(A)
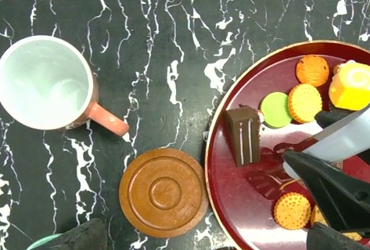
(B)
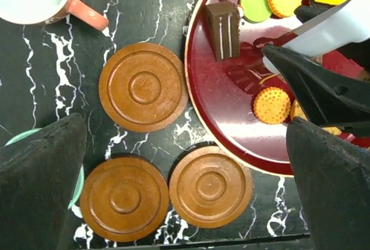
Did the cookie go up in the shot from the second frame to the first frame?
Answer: no
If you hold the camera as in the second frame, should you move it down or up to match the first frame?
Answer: up
